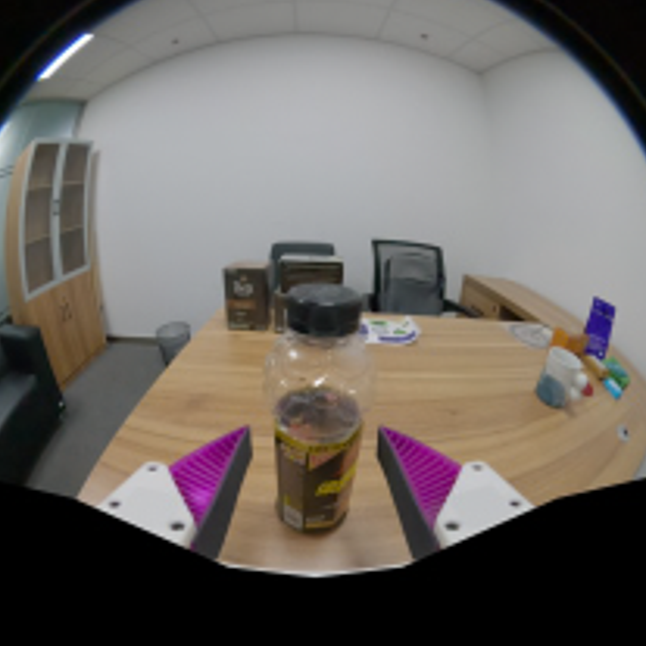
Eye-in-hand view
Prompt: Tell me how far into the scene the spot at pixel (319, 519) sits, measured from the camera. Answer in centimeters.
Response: 19 centimeters.

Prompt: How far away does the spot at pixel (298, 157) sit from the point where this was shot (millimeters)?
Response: It's 1520 millimeters away.

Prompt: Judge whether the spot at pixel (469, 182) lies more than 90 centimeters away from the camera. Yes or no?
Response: yes

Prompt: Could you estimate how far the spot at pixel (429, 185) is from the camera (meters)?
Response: It's roughly 1.60 meters from the lens.

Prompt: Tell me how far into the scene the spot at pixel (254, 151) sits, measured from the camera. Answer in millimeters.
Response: Its depth is about 1483 millimeters.

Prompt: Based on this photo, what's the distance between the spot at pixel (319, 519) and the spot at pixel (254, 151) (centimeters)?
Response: They're about 188 centimeters apart.

